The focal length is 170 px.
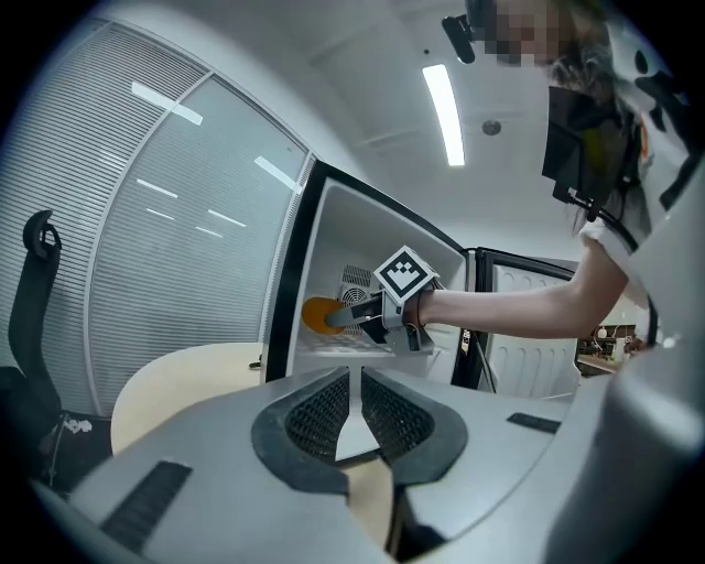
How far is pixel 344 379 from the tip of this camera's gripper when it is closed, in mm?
21

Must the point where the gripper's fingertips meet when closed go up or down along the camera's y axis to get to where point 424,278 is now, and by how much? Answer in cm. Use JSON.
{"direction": "up", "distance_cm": 6.0}

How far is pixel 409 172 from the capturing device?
251.6cm

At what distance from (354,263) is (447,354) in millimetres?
332

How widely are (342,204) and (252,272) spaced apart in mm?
1078

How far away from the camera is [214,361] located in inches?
18.15

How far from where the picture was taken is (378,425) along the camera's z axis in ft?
0.272

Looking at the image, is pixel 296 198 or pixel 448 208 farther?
pixel 448 208

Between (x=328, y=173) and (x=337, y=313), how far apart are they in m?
0.214

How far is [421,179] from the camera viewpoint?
2612 millimetres

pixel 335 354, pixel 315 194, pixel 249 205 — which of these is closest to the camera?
pixel 315 194

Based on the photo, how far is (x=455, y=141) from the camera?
126.0 centimetres

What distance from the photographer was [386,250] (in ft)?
1.308

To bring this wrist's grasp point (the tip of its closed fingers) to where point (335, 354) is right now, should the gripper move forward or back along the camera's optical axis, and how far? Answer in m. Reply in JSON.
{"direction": "forward", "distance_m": 0.134}

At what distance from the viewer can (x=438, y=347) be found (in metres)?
0.378

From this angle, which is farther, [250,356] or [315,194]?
[250,356]

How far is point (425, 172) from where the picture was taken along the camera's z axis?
7.934 feet

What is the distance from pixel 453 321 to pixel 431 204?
10.153 ft

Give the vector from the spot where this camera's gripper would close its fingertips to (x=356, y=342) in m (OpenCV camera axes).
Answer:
(-0.002, 0.077, 0.242)

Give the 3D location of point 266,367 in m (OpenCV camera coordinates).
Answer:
(-0.096, 0.092, 0.158)

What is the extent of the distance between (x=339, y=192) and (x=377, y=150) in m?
2.798

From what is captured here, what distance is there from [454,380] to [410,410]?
0.383 metres

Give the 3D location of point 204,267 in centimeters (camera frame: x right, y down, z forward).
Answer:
(-89.5, -9.4, 79.8)

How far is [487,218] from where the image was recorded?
2.093 meters

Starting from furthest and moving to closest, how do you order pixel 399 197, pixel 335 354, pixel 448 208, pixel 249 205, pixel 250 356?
1. pixel 399 197
2. pixel 448 208
3. pixel 249 205
4. pixel 250 356
5. pixel 335 354

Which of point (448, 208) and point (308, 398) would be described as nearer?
point (308, 398)

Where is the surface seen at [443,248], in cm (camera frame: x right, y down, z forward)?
(19.6, -7.5, 33.4)
